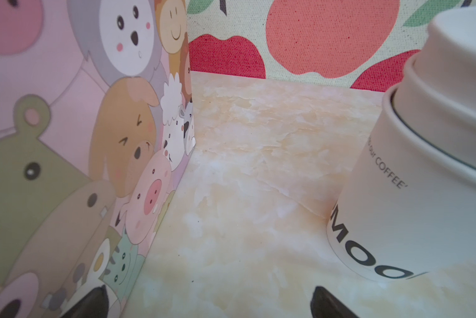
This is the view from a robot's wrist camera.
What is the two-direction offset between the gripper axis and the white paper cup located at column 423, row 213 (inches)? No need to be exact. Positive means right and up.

4, 1

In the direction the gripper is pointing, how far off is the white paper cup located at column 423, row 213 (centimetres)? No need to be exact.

2

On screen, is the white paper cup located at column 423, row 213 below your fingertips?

no

